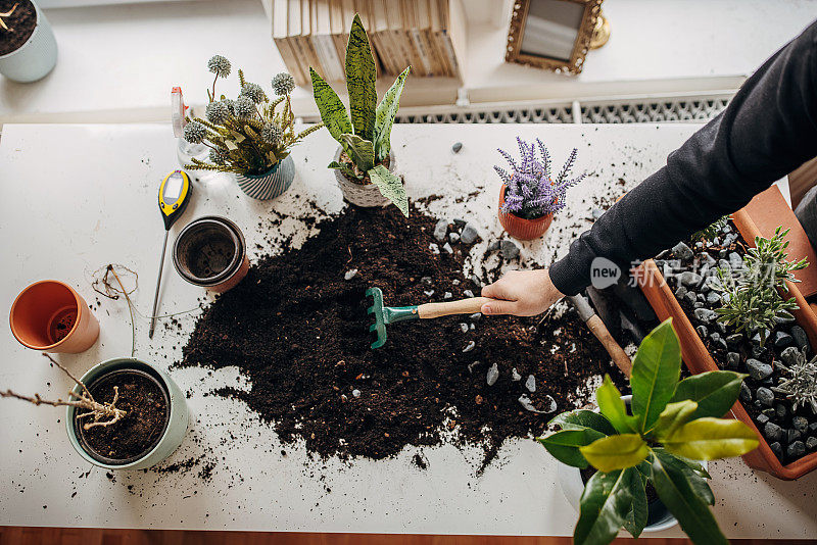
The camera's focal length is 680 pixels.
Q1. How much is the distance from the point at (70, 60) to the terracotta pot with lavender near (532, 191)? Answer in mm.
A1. Approx. 1064 mm.

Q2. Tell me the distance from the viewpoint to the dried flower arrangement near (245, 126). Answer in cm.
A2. Approx. 104.1 cm.

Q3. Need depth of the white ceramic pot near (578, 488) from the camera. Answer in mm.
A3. Approx. 997 mm.

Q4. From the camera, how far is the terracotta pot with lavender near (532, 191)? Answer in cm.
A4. Approx. 110.1 cm.

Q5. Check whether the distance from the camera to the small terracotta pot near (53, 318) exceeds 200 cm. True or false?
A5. False.

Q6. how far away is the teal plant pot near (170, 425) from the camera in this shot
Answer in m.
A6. Approx. 1.033 m.

